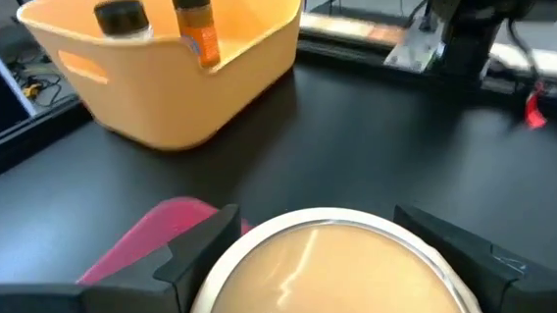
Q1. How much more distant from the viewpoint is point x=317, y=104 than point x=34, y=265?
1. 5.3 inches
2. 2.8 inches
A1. 1

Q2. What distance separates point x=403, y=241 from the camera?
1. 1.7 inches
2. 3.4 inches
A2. 2

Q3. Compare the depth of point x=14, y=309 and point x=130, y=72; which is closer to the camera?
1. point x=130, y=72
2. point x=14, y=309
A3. 2

